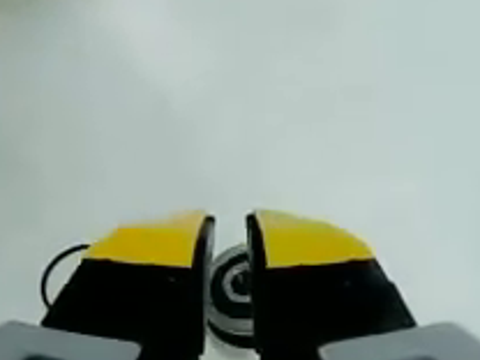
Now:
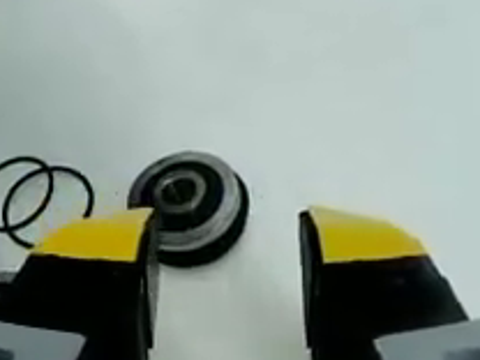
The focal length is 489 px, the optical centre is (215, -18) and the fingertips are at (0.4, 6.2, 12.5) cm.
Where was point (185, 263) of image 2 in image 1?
[239, 344]
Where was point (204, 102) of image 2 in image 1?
[234, 152]
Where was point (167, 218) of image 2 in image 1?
[227, 305]
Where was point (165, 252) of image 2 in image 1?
[220, 330]
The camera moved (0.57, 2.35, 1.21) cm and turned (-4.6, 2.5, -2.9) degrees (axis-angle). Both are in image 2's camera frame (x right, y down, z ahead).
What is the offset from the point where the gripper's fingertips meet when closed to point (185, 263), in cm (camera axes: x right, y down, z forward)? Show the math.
In image 1: (239, 344)
Lens distortion: too large to triangulate
Depth by eye ≈ 15.0 cm
Right of the camera ≈ -1.0 cm
Down from the camera ≈ 9.8 cm
Offset = (right, down, depth) - fingertips = (-1.0, 9.8, 15.0) - (0.4, 6.2, 12.5) = (-1.4, 3.6, 2.5) cm
Between the fingers? no
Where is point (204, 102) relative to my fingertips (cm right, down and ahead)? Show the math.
In image 1: (234, 152)
Lens distortion: too large to triangulate
Depth by eye ≈ 22.6 cm
Right of the camera ≈ -0.5 cm
Down from the camera ≈ 5.7 cm
Offset = (right, down, depth) - fingertips = (-0.5, 5.7, 22.6) - (0.4, 6.2, 12.5) = (-0.9, -0.5, 10.1) cm
Between the fingers? no
